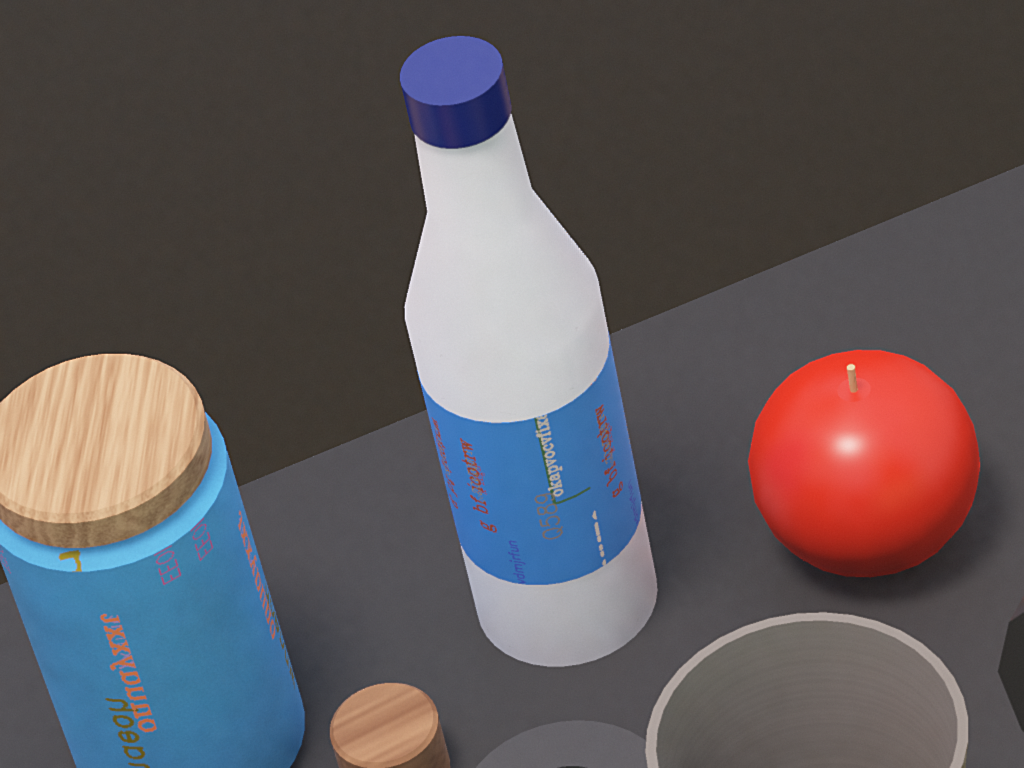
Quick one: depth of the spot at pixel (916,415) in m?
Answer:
From the lens, the spot at pixel (916,415) is about 1.26 meters away.
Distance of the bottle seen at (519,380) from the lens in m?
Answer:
The depth of the bottle seen at (519,380) is 1.20 meters.
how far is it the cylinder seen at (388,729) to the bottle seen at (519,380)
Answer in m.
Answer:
The bottle seen at (519,380) lies at a distance from the cylinder seen at (388,729) of about 0.13 meters.
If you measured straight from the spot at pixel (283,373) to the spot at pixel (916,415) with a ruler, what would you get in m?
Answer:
As the crow flies, the spot at pixel (283,373) to the spot at pixel (916,415) is 0.64 meters.
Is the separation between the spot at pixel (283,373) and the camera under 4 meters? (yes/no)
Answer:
Yes
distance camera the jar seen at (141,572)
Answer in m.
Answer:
The range from the camera to the jar seen at (141,572) is 1.18 meters.
